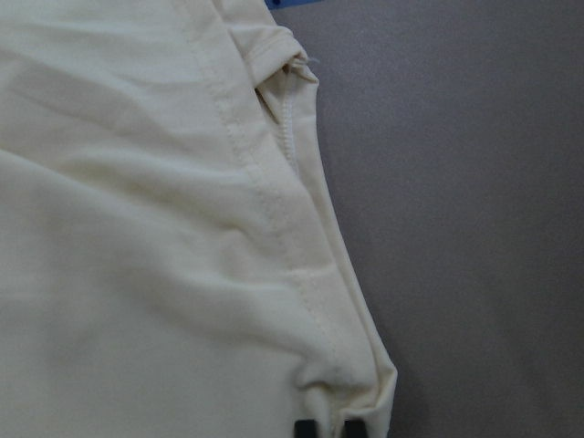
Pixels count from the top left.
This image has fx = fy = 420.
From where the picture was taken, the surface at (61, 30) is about 20.2 centimeters away.
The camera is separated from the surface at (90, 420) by 15.9 centimeters.
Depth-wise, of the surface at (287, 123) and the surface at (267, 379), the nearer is the surface at (267, 379).
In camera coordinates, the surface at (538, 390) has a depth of 16.1 centimeters.
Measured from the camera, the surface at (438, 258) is 17.9 centimeters away.
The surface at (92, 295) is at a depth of 17.1 centimeters.
